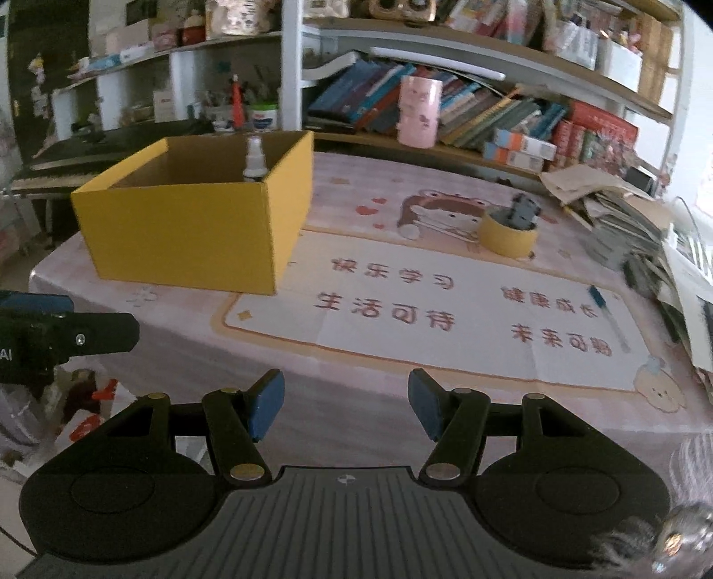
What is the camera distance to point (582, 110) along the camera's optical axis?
1.884ft

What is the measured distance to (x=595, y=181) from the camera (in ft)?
1.622

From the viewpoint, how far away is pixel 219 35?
0.560 m

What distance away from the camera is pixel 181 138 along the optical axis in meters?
0.423

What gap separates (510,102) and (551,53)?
0.573 ft

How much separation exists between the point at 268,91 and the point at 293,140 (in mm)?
600

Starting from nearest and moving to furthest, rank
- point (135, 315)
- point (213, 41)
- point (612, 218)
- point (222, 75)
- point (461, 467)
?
point (461, 467)
point (135, 315)
point (612, 218)
point (213, 41)
point (222, 75)

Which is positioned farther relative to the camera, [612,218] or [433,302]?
[612,218]

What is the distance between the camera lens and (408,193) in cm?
56.2

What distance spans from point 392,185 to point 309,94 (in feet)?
1.252

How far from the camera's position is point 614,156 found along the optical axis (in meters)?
0.552

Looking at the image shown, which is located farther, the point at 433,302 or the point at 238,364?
the point at 433,302

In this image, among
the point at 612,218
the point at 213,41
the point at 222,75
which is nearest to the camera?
the point at 612,218

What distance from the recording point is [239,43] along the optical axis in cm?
77.1

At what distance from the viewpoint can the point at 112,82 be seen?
815 mm

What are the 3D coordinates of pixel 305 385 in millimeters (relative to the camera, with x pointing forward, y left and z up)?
(257, 31, -71)

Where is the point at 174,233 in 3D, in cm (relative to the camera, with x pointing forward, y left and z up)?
(28.7, 16.3, 6.1)

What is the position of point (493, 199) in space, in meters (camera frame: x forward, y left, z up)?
(0.585, -0.290, 0.190)

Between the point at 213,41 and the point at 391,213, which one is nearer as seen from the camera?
the point at 391,213

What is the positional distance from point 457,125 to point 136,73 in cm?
120.8

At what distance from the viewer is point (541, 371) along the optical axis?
0.878 ft

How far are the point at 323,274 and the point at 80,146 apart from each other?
112.0cm

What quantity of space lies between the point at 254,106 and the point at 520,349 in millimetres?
871
